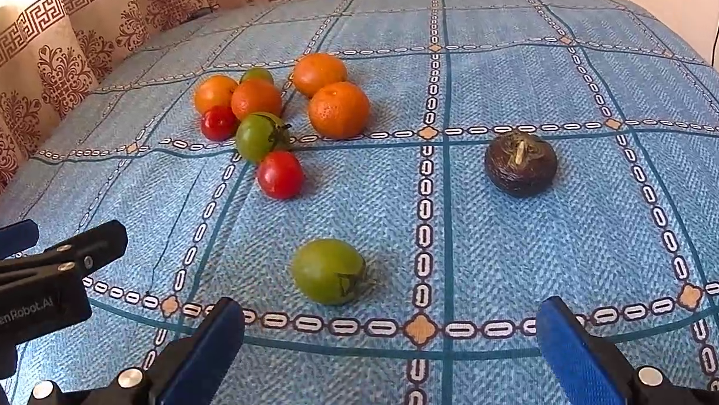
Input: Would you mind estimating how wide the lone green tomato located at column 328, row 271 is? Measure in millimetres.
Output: 31
